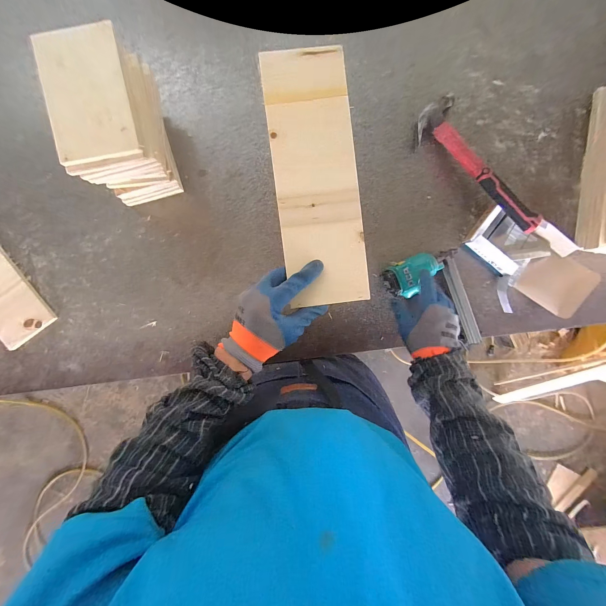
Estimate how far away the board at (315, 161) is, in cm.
37.2
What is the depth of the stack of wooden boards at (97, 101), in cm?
46.6
